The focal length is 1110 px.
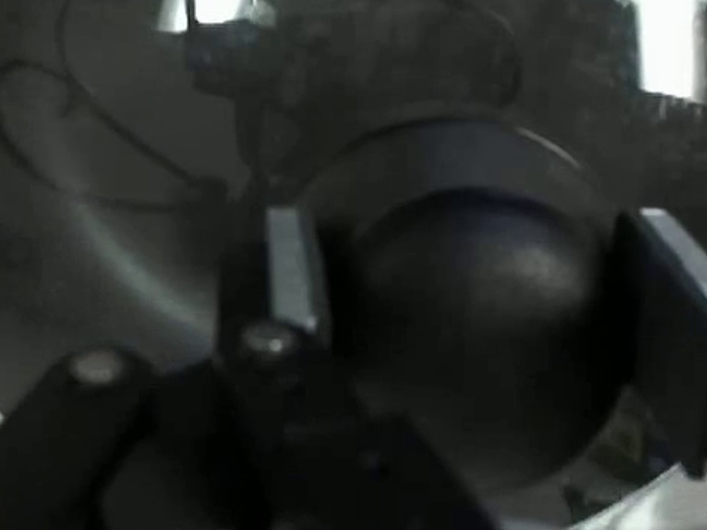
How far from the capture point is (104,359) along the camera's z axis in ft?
0.39

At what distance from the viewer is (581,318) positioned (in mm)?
157

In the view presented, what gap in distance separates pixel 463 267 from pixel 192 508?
0.174 feet

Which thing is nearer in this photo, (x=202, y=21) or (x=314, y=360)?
(x=314, y=360)

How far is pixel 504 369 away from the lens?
0.512 feet

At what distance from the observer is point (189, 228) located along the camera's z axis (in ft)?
0.66

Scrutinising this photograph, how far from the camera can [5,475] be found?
0.10 m

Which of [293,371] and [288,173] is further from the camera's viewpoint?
[288,173]

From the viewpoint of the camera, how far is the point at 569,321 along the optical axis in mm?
156

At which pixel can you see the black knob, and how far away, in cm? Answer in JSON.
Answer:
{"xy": [477, 353], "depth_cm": 15.5}

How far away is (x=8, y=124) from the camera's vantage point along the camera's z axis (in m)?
0.20

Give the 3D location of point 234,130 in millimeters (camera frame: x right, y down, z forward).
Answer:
(-21, -24, 196)

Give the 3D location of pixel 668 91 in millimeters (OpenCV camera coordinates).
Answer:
(56, -31, 201)

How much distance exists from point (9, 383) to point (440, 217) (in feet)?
0.32

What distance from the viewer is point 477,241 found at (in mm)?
154

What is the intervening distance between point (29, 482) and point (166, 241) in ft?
0.34
